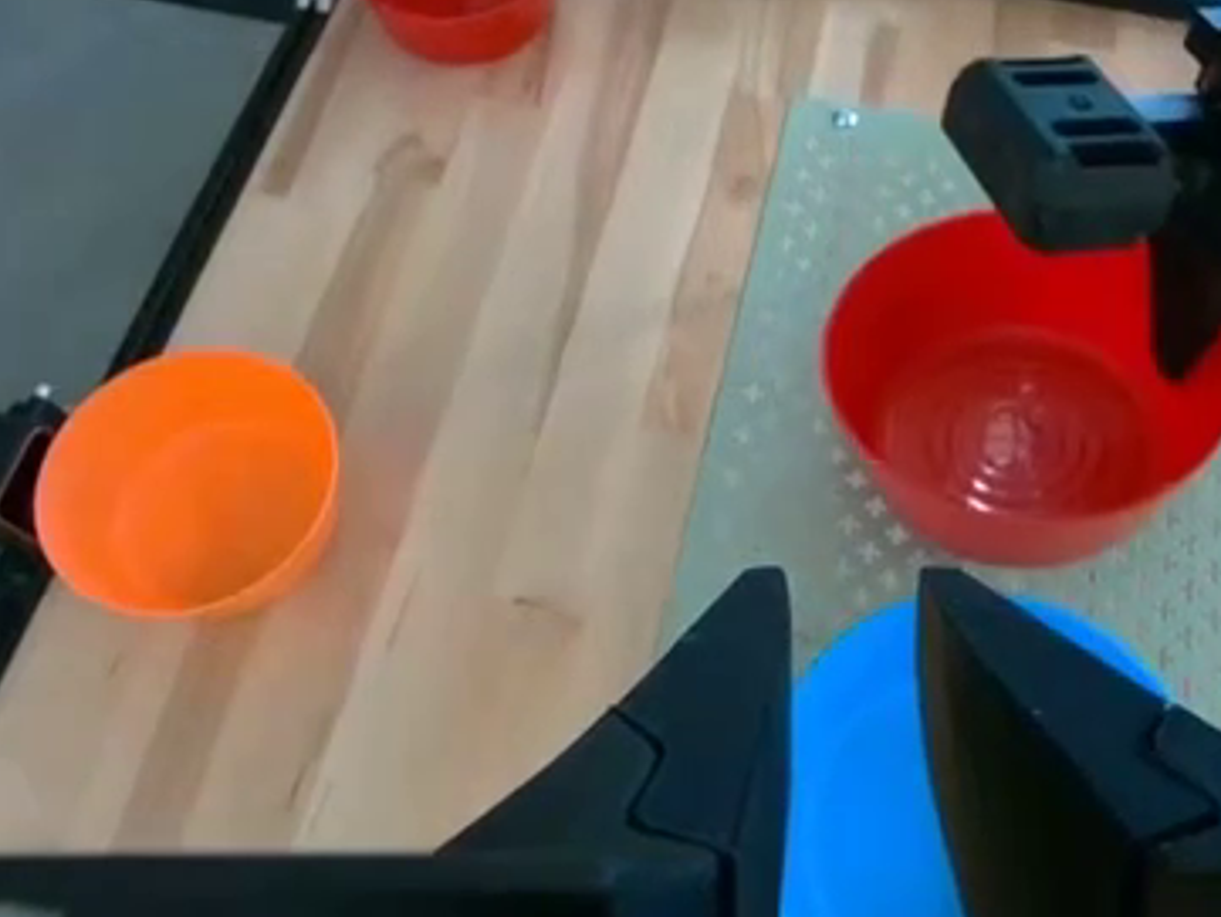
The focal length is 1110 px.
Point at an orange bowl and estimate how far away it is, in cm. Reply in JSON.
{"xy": [194, 458], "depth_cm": 49.4}
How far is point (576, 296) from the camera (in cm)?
54.9
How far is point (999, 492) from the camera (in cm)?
36.9
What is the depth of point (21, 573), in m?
0.465
